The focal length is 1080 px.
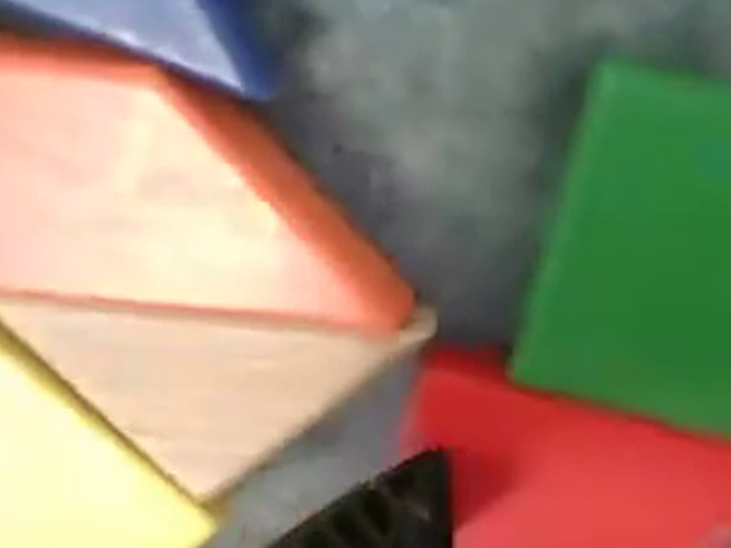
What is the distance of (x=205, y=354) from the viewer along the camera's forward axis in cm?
11.5

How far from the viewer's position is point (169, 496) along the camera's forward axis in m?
0.122

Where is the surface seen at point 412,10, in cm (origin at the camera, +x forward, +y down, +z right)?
(10.5, -2.5, 0.5)

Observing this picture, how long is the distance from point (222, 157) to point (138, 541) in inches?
1.83

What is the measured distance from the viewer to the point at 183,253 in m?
0.110

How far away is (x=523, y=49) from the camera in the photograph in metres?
0.105

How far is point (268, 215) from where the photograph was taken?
106 millimetres

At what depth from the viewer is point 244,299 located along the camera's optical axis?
0.111 metres

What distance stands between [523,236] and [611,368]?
0.055ft

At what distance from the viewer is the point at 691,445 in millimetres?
110

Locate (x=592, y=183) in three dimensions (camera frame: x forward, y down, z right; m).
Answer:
(0.100, -0.009, 0.021)

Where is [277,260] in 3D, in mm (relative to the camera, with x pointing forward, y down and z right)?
(108, -1, -8)

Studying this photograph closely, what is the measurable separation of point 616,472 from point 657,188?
32 mm

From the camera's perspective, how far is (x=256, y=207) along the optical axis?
10.6 cm

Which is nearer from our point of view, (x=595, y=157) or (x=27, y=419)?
(x=595, y=157)

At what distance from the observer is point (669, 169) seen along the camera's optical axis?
0.322ft

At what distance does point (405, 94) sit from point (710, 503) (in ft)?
0.177

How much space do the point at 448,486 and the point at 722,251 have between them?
39mm
